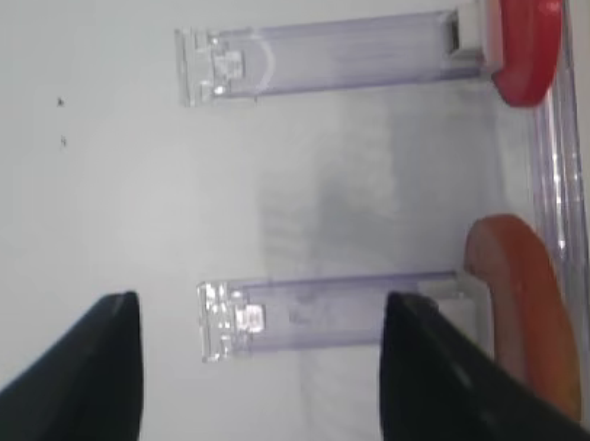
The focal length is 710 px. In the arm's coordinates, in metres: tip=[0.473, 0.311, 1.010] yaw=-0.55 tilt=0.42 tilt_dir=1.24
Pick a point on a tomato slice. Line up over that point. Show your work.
Tomato slice: pixel (523, 6)
Spot straight below the gripper: (299, 230)
Gap right in the picture ≈ 0.090 m
Gap up in the picture ≈ 0.092 m
Picture right, in the arm's axes = (cos(yaw), sin(yaw)) = (cos(-0.55), sin(-0.55)) = (0.853, -0.523)
Picture up, in the arm's axes = (-sin(yaw), cos(yaw)) = (0.523, 0.853)
Move = gap right · picture right + gap up · picture up = 0.090 · (0.853, -0.523) + 0.092 · (0.523, 0.853) = (0.125, 0.031) m
New position = tip + move = (0.473, 0.311) + (0.125, 0.031) = (0.598, 0.342) m
Distance to move = √(0.125² + 0.031²) = 0.129 m
Lined up before the move (within 0.02 m)? 0.129 ≥ 0.02, so no
